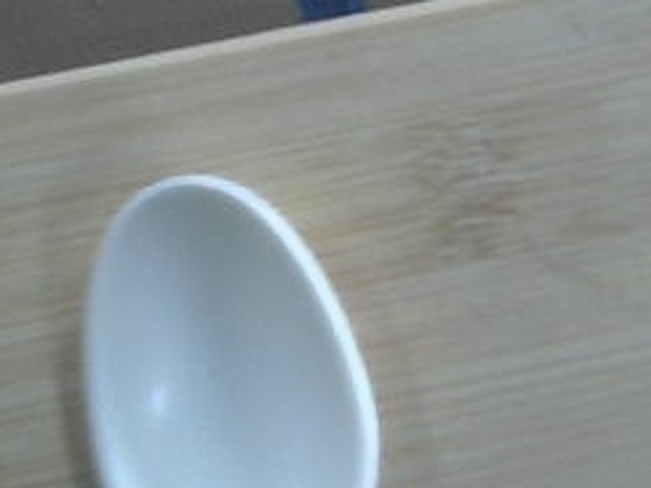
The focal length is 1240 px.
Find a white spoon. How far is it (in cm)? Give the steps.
Pixel: (233, 420)
Endpoints: (92, 450), (380, 450)
Size in the image = 380 − 92 = 288 px
Real size ≈ 3.6 cm
Depth = focal length × real size ÷ size in the image = 1240 × 3.6 ÷ 288 = 15.5 cm
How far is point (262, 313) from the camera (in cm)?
15.7
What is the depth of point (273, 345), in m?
0.16
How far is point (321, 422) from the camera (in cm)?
15.4
